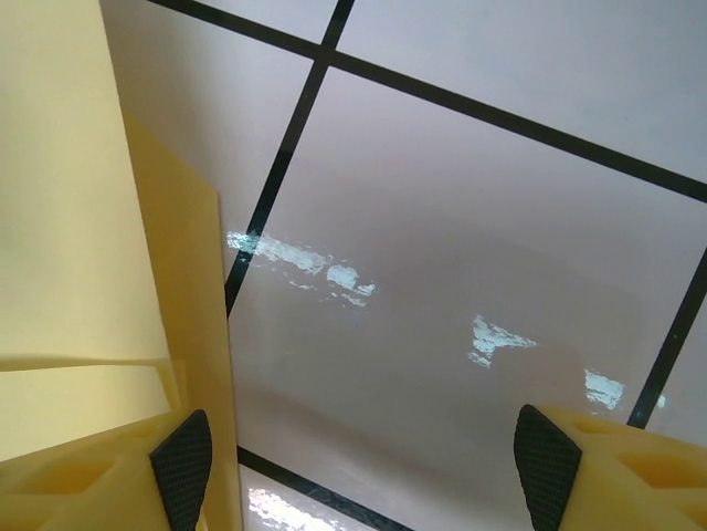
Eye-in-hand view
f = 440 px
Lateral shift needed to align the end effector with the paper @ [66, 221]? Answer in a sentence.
The left/right gap between the gripper fingers and the paper @ [66, 221] measures 6.3 cm to the left.

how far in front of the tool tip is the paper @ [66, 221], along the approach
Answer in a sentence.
In the gripper's forward direction, the gap from the tips to the paper @ [66, 221] measures 1.9 cm.

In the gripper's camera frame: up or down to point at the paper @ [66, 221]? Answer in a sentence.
For the jaws to point directly at the paper @ [66, 221], the camera frame direction is up.

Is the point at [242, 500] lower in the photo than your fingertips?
Yes.

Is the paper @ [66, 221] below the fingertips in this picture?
No.

